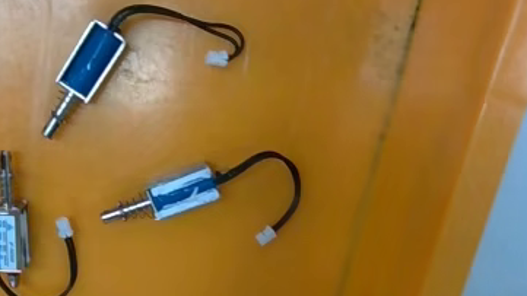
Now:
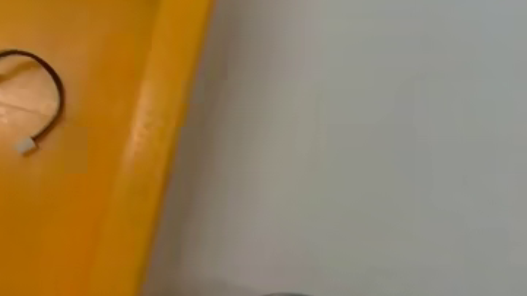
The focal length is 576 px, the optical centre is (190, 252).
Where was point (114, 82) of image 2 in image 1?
[349, 167]
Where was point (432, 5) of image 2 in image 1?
out of view
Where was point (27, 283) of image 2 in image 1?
out of view
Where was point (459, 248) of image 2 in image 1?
out of view
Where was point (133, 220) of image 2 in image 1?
out of view
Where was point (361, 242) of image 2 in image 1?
out of view
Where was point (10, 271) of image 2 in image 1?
out of view
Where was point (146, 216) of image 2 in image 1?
out of view
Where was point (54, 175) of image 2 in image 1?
[292, 259]
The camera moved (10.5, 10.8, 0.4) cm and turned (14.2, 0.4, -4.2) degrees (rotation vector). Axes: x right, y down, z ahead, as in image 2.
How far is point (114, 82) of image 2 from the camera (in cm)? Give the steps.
In image 1: (349, 167)
Lens distortion: small
With the camera's turn undone = (349, 167) rotated by (-14.2, -0.4, 4.2) degrees = (345, 322)
Disparity in y = 322 - 82 = 240 px
Pixels from centre = 322 - 252 = 70 px
Depth = (focal length * move down - pixels from centre * move ahead) / disparity = (576 * 10.8 - 70 * 0.4) / 240 = (6220.8 - 28) / 240 = 6192.8 / 240 = 25.8 cm
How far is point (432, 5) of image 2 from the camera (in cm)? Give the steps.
In image 1: out of view, so can't triangulate
Depth ≈ 26.3 cm
